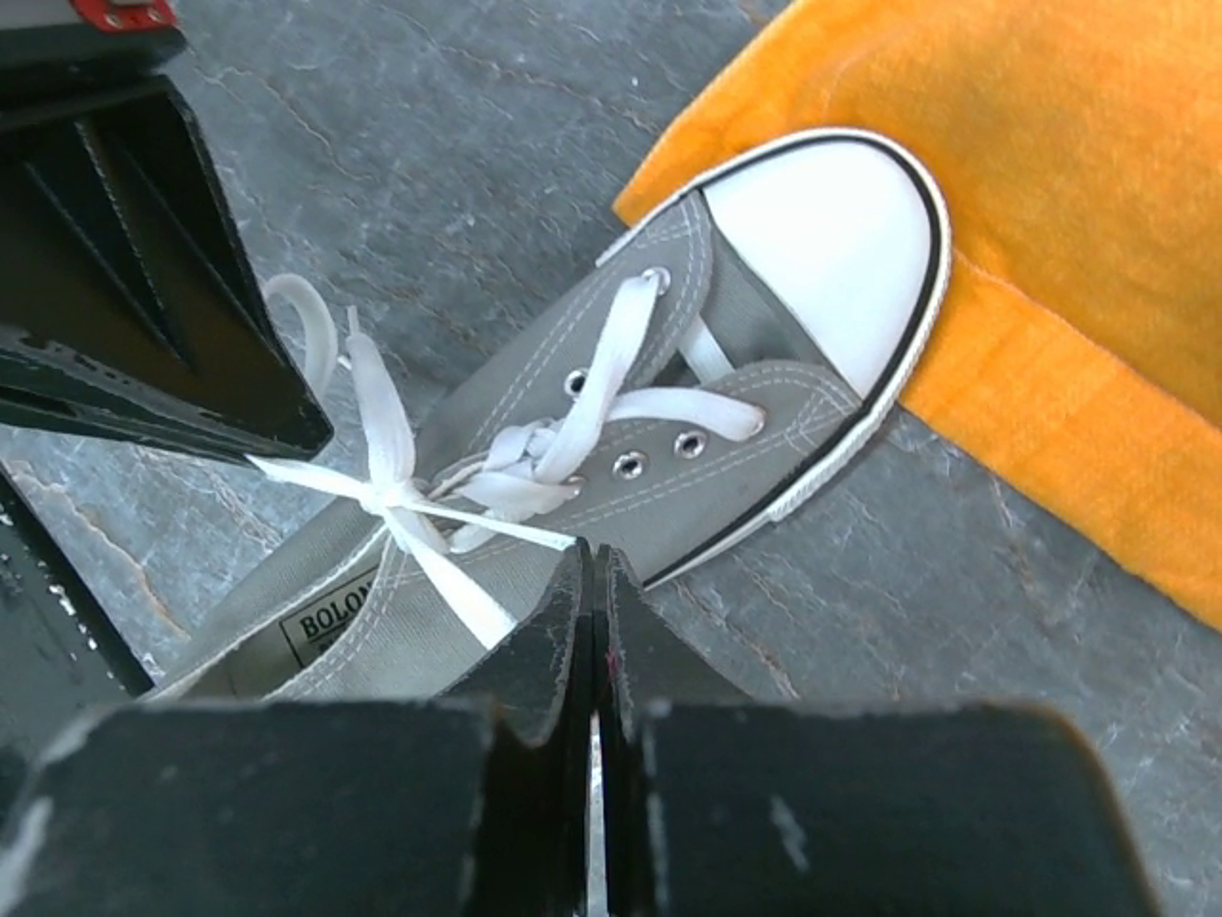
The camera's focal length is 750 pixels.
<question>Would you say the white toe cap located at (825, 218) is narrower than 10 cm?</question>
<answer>Yes.</answer>
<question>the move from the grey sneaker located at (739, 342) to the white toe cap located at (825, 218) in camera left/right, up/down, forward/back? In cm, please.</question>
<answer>2.2 cm right, 3.1 cm up, 0.3 cm back.</answer>
